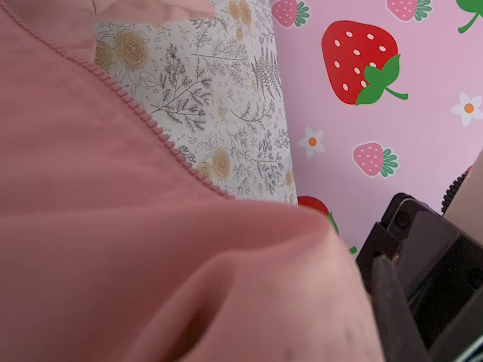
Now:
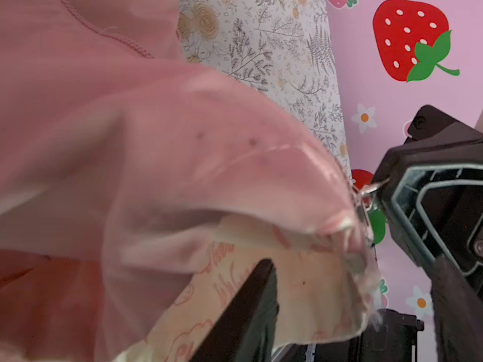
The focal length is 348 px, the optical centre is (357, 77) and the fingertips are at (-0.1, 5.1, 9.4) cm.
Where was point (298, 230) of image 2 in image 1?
out of view
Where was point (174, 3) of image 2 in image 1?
[91, 33]
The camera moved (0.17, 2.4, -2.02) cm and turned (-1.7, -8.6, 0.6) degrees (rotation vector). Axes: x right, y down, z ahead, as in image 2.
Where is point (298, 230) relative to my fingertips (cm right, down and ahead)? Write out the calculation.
In image 1: out of view, so can't triangulate
Estimated depth ≈ 9.4 cm
Right of the camera ≈ -1.6 cm
Down from the camera ≈ 3.9 cm
Offset = (right, down, depth) - fingertips = (-1.6, 3.9, 9.4) - (-0.1, 5.1, 9.4) = (-1.5, -1.2, 0.0) cm
If I closed now, would that point be between the fingertips? maybe
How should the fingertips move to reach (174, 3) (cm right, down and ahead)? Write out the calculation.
In image 1: (91, 33)
Lens distortion: small, but non-square pixels can throw off triangulation
Estimated depth ≈ 28.5 cm
Right of the camera ≈ -14.9 cm
Down from the camera ≈ -5.7 cm
Offset = (right, down, depth) - fingertips = (-14.9, -5.7, 28.5) - (-0.1, 5.1, 9.4) = (-14.8, -10.8, 19.1) cm
If I closed now, would that point be between the fingertips? no
